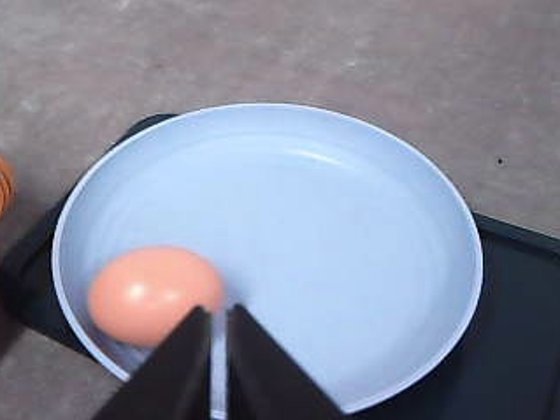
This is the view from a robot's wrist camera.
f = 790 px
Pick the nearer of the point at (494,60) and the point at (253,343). The point at (253,343) is nearer the lens.
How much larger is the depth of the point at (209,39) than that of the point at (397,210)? About 13.8 centimetres.
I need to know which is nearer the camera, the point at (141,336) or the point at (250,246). The point at (141,336) is nearer the lens.
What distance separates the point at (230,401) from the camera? That's 10.5 centimetres.
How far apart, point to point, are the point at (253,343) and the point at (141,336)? Around 23.4 centimetres, point to point.
